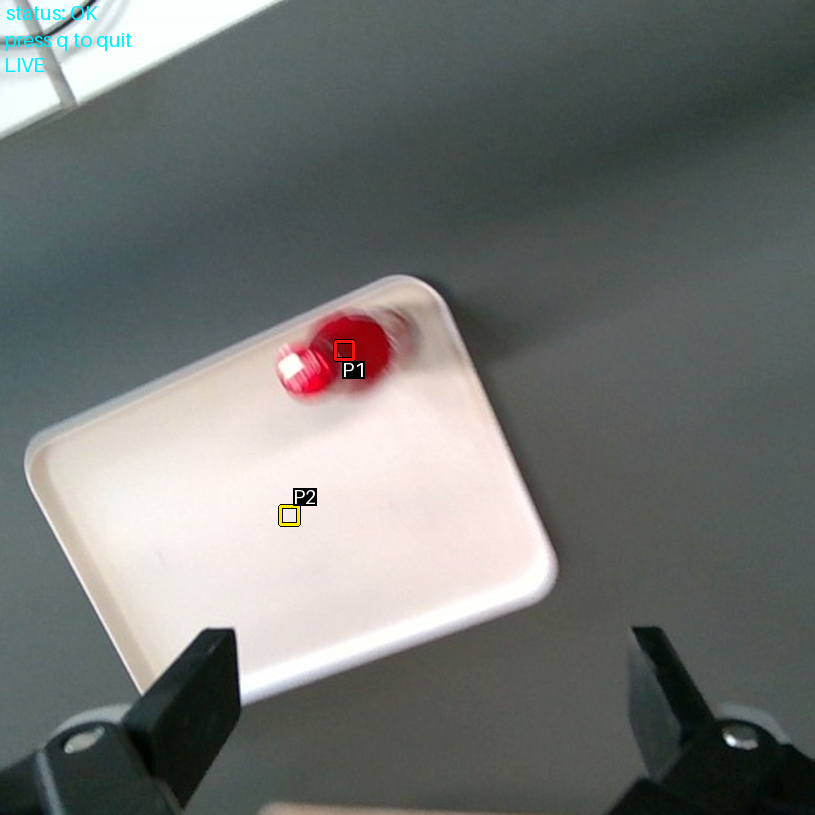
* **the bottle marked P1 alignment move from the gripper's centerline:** Left by 0.07 m and up by 0.06 m.
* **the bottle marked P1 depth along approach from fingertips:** 0.26 m.
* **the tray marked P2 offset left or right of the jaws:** Left by 0.13 m.
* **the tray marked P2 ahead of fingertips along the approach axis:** 0.34 m.
